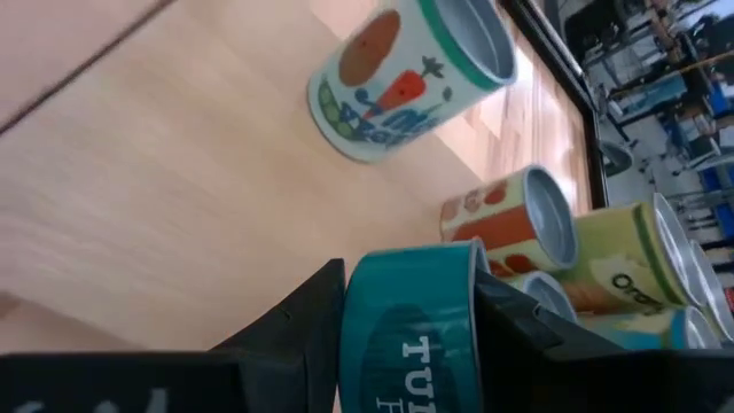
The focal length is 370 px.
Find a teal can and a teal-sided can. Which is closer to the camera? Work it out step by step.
Teal can: pixel (408, 356), depth ≈ 8.1 cm
Teal-sided can: pixel (673, 328), depth ≈ 17.8 cm
Comparison: 8.1 < 17.8
Closer to the camera: teal can
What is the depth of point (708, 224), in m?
4.55
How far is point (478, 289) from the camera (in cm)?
8.3
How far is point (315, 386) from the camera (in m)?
0.07
